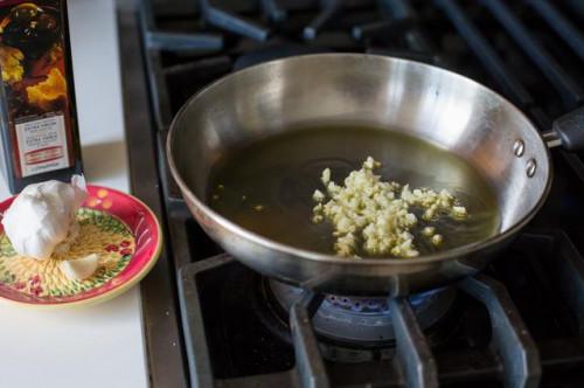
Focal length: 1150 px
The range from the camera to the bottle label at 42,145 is 858 mm.
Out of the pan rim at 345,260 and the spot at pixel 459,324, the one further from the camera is the spot at pixel 459,324.
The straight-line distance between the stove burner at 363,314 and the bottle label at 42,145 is 273 mm.
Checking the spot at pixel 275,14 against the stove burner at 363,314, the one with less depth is the stove burner at 363,314.
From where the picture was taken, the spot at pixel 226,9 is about 1103 mm away.
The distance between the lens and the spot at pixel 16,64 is 806 mm.
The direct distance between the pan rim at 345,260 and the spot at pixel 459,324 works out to 146 mm.
